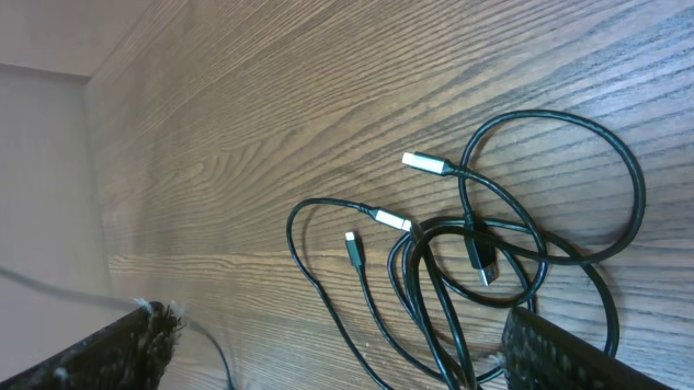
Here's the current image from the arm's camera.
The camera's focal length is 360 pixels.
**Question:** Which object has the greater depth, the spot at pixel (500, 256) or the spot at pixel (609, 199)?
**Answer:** The spot at pixel (500, 256) is deeper.

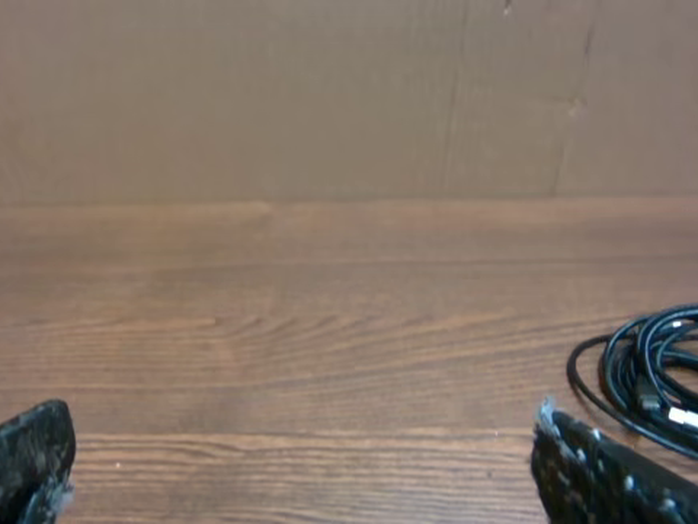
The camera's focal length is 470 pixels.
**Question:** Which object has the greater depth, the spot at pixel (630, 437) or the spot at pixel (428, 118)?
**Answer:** The spot at pixel (428, 118) is deeper.

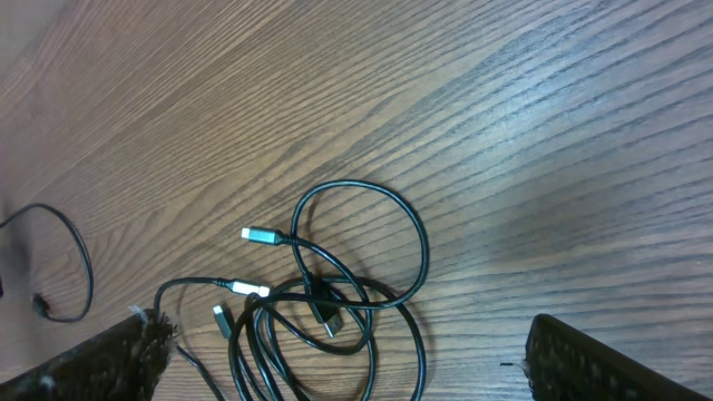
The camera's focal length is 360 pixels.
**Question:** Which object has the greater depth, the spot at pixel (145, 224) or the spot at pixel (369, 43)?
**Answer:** The spot at pixel (145, 224) is deeper.

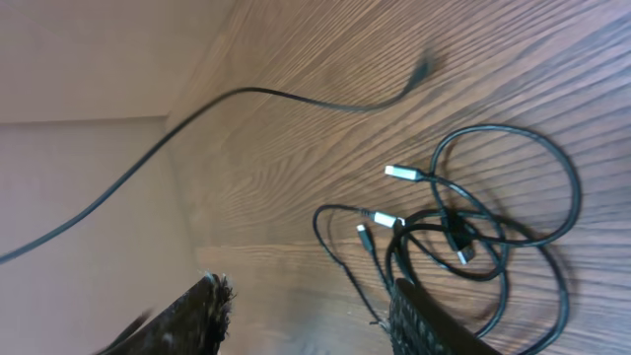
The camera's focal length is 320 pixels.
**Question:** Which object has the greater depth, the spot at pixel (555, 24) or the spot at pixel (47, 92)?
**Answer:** The spot at pixel (47, 92) is deeper.

